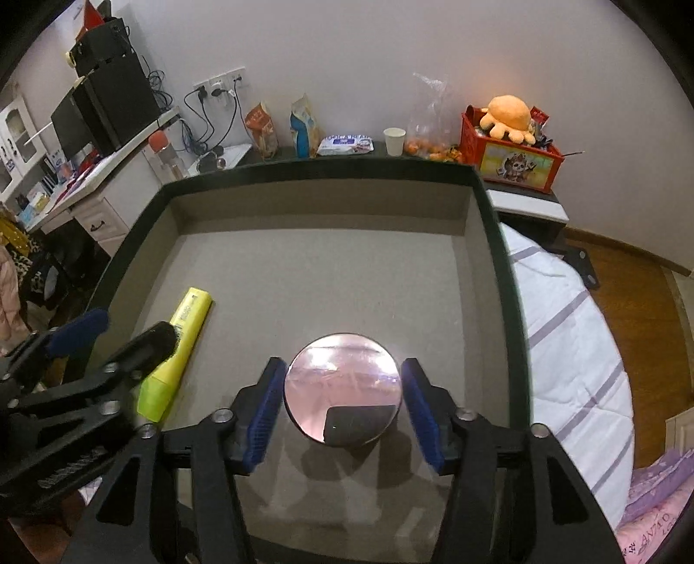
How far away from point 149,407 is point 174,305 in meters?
0.092

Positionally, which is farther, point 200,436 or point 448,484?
point 448,484

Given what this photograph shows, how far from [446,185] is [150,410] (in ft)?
0.862

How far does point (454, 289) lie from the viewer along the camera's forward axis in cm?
17.3

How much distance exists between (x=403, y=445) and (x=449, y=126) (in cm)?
96.8

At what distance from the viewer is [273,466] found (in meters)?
0.128

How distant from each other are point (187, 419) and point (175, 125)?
4.016ft

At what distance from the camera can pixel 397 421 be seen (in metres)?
0.135

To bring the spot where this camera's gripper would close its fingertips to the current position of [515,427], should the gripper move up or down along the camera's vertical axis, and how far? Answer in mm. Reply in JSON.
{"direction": "down", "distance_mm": 17}

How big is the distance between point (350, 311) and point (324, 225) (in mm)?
83

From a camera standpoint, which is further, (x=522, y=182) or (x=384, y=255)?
(x=522, y=182)

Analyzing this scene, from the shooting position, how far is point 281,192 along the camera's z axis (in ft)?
0.671

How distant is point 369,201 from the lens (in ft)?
0.653

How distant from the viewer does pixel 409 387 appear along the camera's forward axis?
100mm

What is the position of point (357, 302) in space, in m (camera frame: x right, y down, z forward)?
(0.010, 0.003, 0.177)

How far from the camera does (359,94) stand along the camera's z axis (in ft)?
2.421

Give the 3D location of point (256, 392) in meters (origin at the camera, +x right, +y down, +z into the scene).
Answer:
(-0.030, 0.034, 0.087)

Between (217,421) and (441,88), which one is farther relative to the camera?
(441,88)

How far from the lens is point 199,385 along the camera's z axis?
0.515 feet

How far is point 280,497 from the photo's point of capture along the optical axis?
11.7 cm

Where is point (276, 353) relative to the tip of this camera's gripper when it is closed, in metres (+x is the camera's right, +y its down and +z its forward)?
(-0.042, -0.001, 0.035)

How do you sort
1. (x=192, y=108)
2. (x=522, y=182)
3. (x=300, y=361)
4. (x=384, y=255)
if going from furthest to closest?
(x=192, y=108)
(x=522, y=182)
(x=384, y=255)
(x=300, y=361)

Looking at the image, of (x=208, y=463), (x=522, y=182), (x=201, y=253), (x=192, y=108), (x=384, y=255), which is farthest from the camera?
(x=192, y=108)

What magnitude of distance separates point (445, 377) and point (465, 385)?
0.52 inches

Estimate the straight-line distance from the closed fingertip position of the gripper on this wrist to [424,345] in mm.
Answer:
56

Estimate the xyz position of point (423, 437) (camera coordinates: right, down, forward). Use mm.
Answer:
(28, 47, 78)

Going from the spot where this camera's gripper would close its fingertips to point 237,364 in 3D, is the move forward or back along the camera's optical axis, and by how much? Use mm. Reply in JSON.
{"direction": "forward", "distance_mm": 34}
